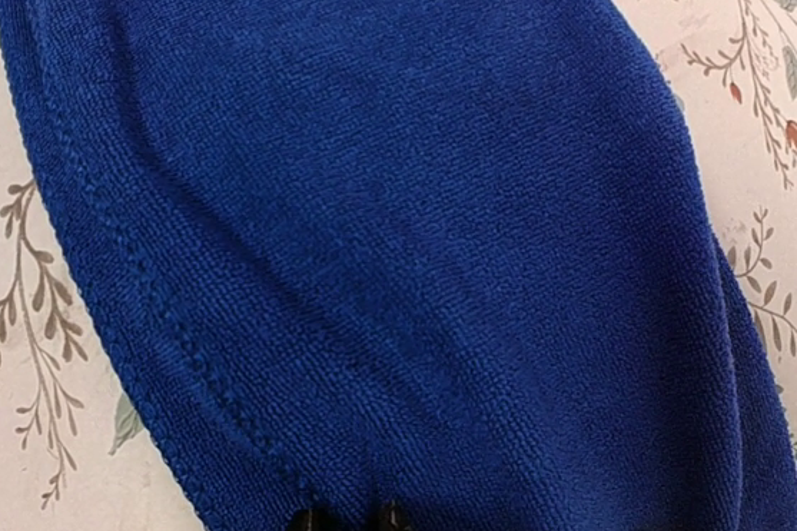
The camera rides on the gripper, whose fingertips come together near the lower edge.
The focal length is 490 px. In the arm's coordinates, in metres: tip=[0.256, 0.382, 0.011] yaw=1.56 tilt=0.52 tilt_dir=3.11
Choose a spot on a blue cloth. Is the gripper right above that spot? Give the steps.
Blue cloth: pixel (372, 193)
Spot straight below the gripper: (348, 526)
Error right in the image: about 0.006 m
Error up in the image: about 0.069 m
Image right, in the arm's axes = (cos(yaw), sin(yaw)) = (cos(1.56), sin(1.56)) = (0.011, 1.000)
Image up, in the arm's axes = (-sin(yaw), cos(yaw)) = (-1.000, 0.011)
Move = error right * image right + error up * image up = 0.006 * (0.011, 1.000) + 0.069 * (-1.000, 0.011) = (-0.069, 0.007) m
New position = tip + move = (0.256, 0.382) + (-0.069, 0.007) = (0.187, 0.389) m
Distance to move = sqrt((-0.069)^2 + 0.007^2) = 0.069 m
Lined up (within 0.02 m)? 0.069 >= 0.02, so no
